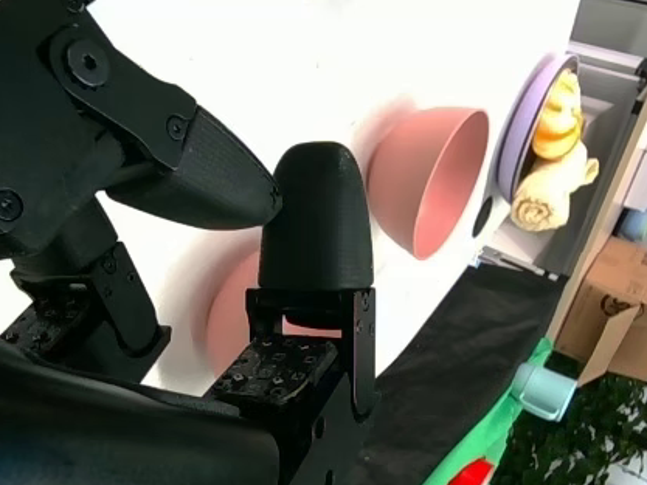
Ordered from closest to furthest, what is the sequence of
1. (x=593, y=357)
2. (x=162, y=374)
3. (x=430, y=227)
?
(x=162, y=374), (x=430, y=227), (x=593, y=357)

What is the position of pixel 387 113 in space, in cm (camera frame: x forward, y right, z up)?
(47.6, 4.7, 9.7)

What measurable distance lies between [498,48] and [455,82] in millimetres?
88

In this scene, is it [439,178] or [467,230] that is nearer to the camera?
[439,178]

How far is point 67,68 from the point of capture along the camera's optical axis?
0.079 meters

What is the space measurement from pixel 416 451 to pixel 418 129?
2.033 feet

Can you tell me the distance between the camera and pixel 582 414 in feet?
12.219

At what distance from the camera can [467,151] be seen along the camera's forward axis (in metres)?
0.484

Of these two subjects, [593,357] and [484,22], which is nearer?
[484,22]

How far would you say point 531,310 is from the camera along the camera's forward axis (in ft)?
3.496

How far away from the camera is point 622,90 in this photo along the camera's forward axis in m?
1.620

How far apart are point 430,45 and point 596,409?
3.791m

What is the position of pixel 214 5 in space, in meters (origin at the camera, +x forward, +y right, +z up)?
(0.277, -0.048, 0.105)

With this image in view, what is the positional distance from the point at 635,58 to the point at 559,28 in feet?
3.276

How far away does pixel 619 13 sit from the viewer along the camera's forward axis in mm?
1677

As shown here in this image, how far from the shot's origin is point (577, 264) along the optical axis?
1.636 metres

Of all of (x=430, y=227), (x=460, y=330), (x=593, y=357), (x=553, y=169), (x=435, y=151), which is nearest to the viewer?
(x=435, y=151)

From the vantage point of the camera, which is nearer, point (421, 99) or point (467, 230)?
point (421, 99)

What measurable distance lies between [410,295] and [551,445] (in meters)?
3.431

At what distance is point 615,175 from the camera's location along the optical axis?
158.3cm

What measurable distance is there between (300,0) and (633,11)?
1.625 m

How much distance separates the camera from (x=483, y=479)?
3.075 feet

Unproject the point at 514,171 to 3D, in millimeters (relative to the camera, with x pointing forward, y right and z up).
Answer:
(709, 214, 79)
